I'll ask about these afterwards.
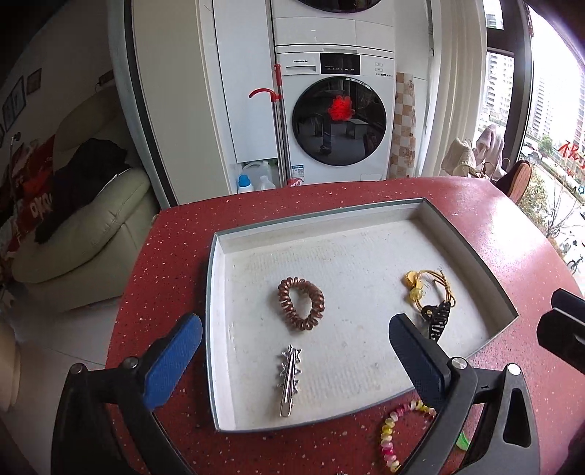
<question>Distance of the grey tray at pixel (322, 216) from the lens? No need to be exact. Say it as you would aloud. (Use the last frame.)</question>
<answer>twenty-seven centimetres</answer>
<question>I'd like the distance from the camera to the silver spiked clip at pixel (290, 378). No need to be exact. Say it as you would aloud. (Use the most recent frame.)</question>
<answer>sixteen centimetres</answer>
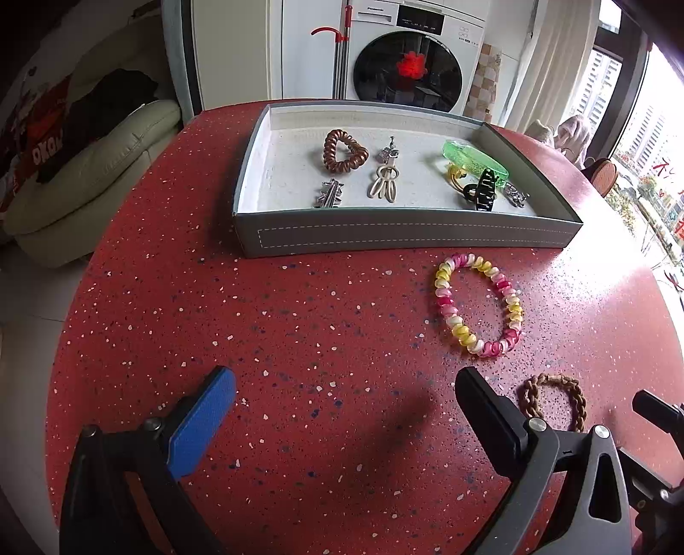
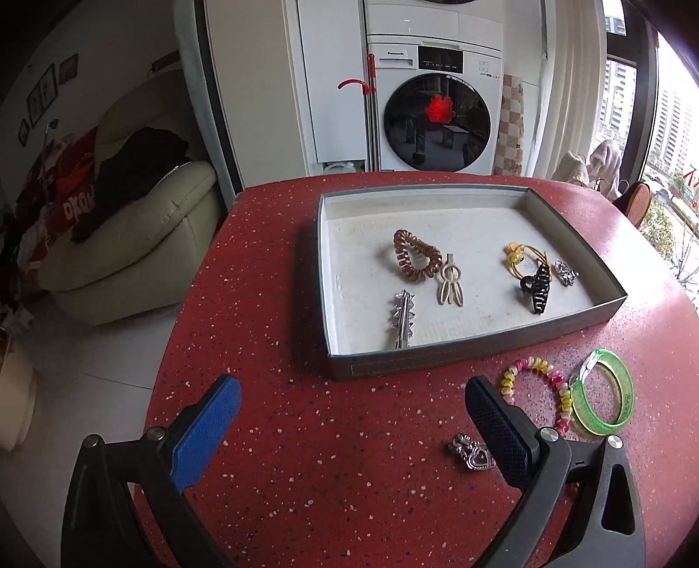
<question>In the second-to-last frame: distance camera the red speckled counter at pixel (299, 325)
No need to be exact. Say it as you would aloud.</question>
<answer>fourteen centimetres</answer>
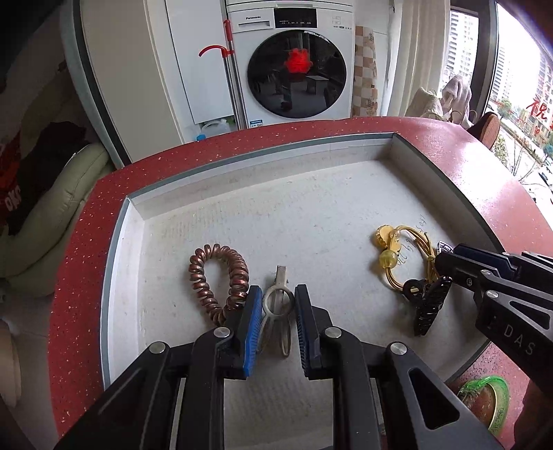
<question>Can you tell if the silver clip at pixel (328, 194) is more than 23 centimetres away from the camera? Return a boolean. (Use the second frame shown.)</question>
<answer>false</answer>
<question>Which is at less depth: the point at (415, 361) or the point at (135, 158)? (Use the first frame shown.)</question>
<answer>the point at (415, 361)</answer>
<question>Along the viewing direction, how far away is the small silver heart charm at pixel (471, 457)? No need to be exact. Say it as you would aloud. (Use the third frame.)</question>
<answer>thirteen centimetres</answer>
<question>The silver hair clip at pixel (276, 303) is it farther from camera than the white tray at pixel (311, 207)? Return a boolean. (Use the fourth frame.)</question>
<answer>false</answer>
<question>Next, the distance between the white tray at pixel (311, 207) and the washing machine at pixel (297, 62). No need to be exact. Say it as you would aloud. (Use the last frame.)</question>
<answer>ninety-nine centimetres</answer>
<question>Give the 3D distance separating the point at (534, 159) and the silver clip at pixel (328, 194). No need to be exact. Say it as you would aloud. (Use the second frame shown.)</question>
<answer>thirty-nine centimetres</answer>
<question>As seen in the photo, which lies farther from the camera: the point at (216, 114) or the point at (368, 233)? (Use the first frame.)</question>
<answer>the point at (216, 114)</answer>
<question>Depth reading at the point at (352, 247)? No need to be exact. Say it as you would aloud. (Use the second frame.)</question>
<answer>sixteen centimetres</answer>
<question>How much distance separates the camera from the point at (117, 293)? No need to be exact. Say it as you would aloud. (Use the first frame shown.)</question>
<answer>seventy-five centimetres</answer>
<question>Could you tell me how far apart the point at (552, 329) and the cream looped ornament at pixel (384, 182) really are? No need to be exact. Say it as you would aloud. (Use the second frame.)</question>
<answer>seventeen centimetres</answer>
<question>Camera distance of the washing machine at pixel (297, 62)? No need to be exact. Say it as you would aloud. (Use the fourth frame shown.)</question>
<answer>seventy-six centimetres</answer>
